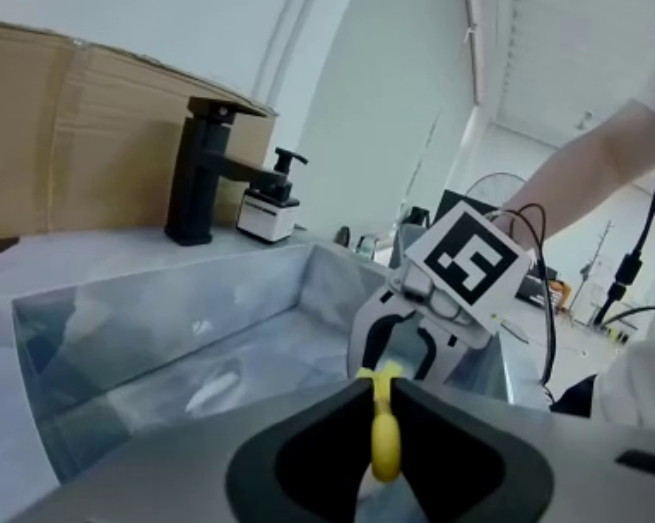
**Question:** What's the camera depth reading for point x=346, y=28? Roughly is fine. Tell me briefly.
**Answer:** Close to 73 cm.

**Question:** What's the range from the camera to point x=300, y=296? Roughly is fine. Tell me briefly.
**Answer:** Somewhere near 50 cm.

**Question:** Estimate the camera's range to point x=527, y=108. Roughly is fine. Tell me briefly.
**Answer:** The depth is 294 cm.

**Question:** From where this photo was taken, how far away is point x=286, y=380? Roughly is fine. Tell me briefly.
**Answer:** About 33 cm from the camera.

